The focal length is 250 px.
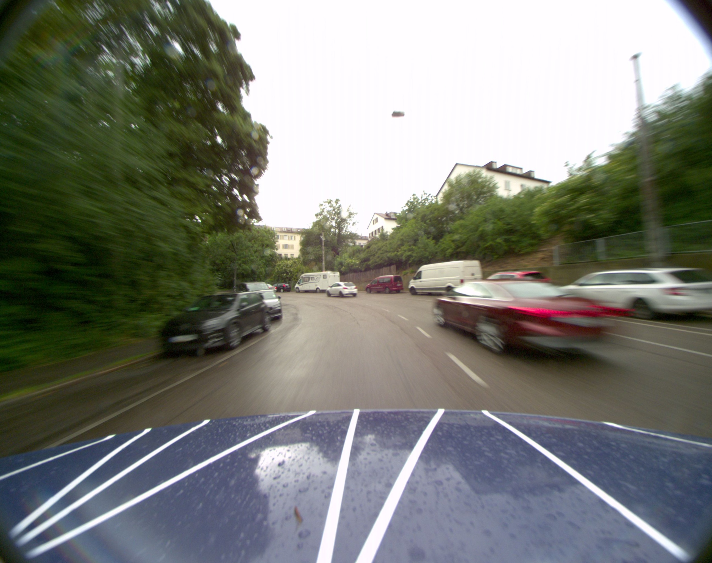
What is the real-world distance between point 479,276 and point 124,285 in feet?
60.3

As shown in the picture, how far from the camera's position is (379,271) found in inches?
1348

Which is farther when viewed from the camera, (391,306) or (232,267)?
(232,267)

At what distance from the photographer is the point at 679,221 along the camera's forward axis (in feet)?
35.8

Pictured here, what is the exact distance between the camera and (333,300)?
2105 cm

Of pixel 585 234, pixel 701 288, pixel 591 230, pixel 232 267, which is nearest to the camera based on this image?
pixel 701 288

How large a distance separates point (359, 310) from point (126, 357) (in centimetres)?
1006

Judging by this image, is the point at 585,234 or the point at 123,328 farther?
the point at 585,234

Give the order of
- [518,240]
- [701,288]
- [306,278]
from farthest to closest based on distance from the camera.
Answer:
[306,278] > [518,240] > [701,288]

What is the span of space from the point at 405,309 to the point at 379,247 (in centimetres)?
2459

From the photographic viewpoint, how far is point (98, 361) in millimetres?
6063

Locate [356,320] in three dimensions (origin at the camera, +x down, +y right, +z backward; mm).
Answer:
(1539, -34, -10528)

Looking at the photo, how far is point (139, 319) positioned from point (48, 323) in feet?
8.60

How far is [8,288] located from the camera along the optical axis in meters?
4.88

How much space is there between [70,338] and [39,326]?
1403mm

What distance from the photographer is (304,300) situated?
2262 centimetres

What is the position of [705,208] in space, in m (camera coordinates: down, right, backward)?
(-3.18, 14.56, -10.46)

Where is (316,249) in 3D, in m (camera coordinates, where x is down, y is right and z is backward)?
(-8.13, -9.39, -57.93)

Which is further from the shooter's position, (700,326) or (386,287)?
(386,287)

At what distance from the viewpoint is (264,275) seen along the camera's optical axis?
54901 millimetres

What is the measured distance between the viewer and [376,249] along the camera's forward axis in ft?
122

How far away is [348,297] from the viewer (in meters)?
24.2

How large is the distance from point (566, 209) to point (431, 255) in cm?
1555
